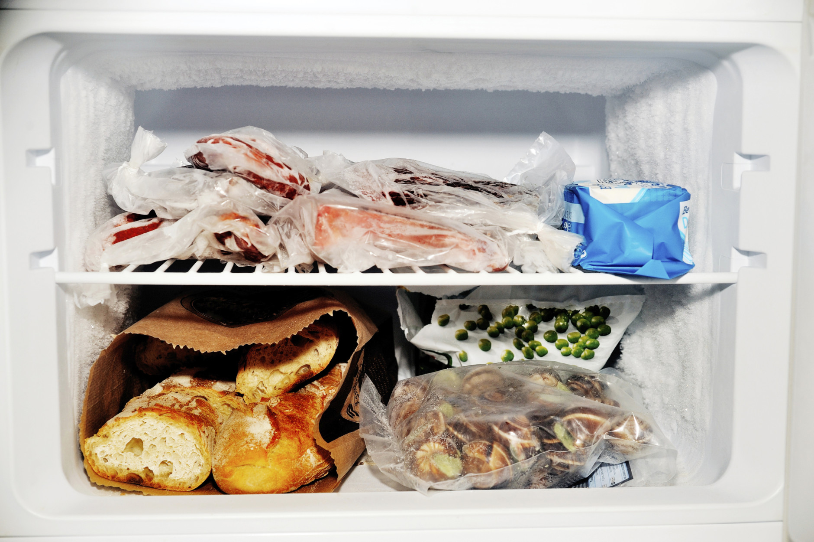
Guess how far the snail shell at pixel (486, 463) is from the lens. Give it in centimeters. ~44.0 cm
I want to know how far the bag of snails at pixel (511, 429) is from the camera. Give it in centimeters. ~45.0 cm
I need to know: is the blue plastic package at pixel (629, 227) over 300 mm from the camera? yes
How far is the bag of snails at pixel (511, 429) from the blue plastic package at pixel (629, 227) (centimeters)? ~16.2 cm
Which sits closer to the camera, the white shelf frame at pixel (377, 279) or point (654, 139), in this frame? the white shelf frame at pixel (377, 279)
